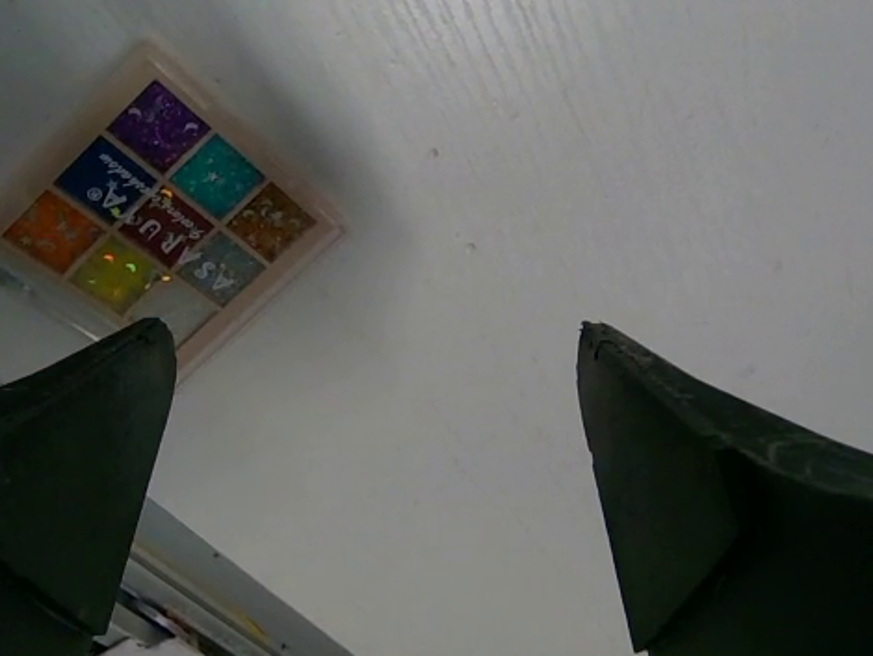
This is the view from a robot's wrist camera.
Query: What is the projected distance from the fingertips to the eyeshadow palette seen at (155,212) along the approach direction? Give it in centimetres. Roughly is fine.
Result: 5cm
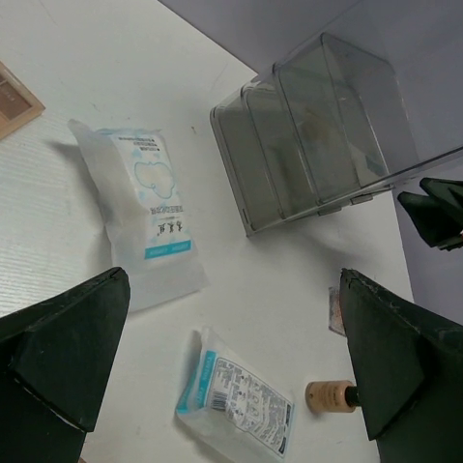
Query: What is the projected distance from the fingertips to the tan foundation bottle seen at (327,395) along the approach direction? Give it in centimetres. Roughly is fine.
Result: 6cm
